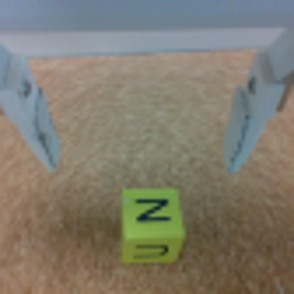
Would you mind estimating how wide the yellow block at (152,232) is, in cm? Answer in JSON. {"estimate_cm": 3}
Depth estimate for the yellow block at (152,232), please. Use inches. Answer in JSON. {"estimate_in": 8}
